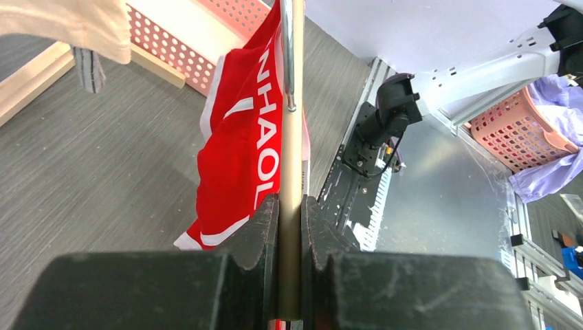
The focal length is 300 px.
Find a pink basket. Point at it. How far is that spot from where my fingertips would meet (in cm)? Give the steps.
Where the fingertips would meet: at (286, 202), depth ≈ 14.9 cm
Pink basket: at (513, 130), depth ≈ 78.4 cm
Ahead = object depth - fingertip depth = 78.4 - 14.9 = 63.5 cm
Right of the fingertips ≈ 59.5 cm
Down from the fingertips ≈ -11.4 cm
Straight-line distance = √(ahead² + right² + down²) = √(63.5² + 59.5² + (-11.4)²) = 87.8 cm
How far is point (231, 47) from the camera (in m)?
0.57
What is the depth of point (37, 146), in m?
0.35
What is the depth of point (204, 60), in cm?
43.1
